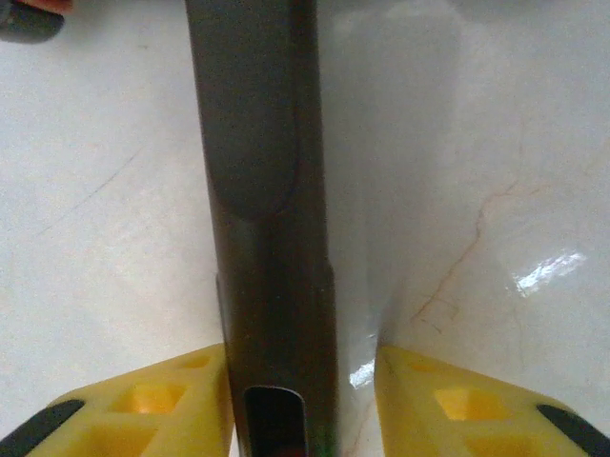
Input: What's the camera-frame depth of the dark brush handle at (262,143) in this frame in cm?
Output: 6.1
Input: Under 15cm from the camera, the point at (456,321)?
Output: yes
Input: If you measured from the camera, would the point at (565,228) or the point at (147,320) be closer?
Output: point at (565,228)
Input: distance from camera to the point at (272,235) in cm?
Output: 6.5
